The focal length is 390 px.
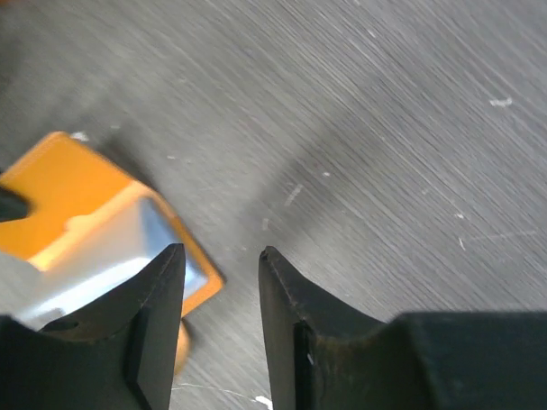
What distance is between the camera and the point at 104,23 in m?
0.250

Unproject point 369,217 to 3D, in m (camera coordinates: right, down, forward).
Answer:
(0.061, 0.008, 0.260)

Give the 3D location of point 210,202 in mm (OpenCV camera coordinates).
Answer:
(-43, -2, 260)

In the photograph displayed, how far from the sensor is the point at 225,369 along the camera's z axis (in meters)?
0.272

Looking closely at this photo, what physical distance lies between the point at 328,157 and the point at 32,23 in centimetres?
22.2

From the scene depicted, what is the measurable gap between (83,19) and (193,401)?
0.278 m

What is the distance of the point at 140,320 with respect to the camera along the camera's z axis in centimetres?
7.6

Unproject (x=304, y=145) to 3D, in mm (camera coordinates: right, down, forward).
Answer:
(19, -38, 256)

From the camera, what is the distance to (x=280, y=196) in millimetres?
259

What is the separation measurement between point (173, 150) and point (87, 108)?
6.7 cm

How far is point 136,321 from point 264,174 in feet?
0.623

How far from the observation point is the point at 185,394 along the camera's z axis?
10.78 inches

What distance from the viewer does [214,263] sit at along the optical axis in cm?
26.4

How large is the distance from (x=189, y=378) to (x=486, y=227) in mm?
221

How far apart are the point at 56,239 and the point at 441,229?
0.826 feet

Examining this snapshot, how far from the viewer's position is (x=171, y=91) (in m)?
0.254

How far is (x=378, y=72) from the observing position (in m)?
0.251

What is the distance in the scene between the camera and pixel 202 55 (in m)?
0.251
